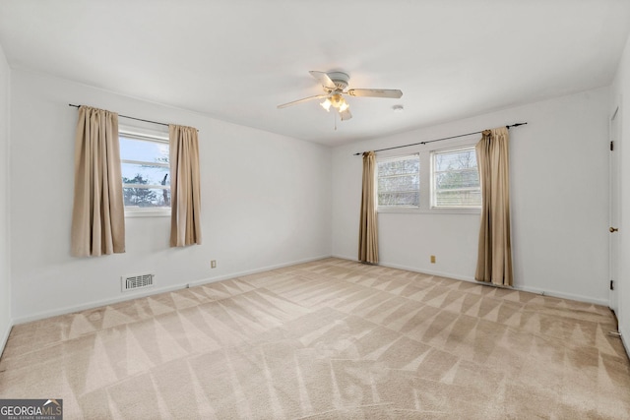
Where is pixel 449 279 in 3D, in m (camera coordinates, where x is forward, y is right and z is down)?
(4.13, 2.21, 1.15)

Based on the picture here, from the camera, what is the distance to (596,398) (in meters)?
1.56

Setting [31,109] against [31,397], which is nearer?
[31,397]

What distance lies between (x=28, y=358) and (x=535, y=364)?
155 inches

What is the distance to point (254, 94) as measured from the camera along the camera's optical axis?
317 centimetres

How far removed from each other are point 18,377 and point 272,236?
3433 mm

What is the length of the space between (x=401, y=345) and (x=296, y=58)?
2.76m

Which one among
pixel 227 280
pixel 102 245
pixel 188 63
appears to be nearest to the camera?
pixel 188 63

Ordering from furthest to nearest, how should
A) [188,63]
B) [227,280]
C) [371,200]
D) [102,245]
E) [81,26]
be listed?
[371,200] > [227,280] > [102,245] > [188,63] > [81,26]

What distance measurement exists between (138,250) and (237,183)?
1.76m

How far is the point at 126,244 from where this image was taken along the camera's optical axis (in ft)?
10.6

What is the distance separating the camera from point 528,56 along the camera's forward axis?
2.36 meters

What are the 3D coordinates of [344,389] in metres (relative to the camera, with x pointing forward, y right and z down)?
(1.65, 0.19, 1.17)

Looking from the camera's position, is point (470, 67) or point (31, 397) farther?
point (470, 67)

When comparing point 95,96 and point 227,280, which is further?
point 227,280

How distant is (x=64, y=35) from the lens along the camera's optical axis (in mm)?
2076

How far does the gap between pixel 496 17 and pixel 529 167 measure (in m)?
2.45

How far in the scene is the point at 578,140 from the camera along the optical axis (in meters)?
3.15

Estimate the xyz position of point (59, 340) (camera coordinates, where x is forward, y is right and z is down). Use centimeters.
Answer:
(225, -229, 117)

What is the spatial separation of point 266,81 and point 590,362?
3812 mm

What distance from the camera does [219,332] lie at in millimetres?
2426

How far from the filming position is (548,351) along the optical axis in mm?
2072

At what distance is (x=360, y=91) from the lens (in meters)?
2.62
